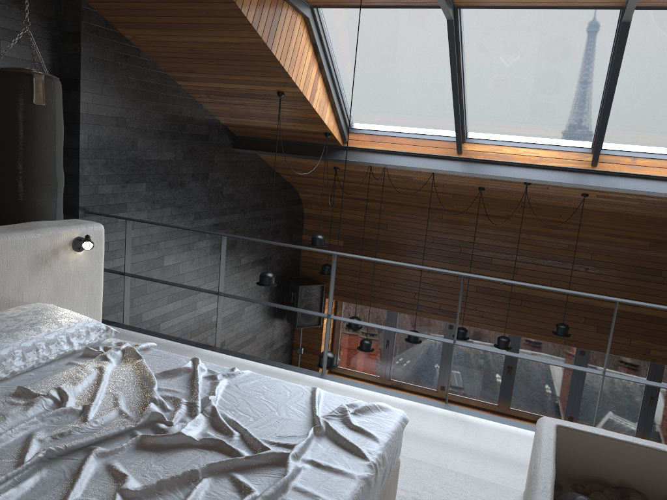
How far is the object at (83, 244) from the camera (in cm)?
312.6
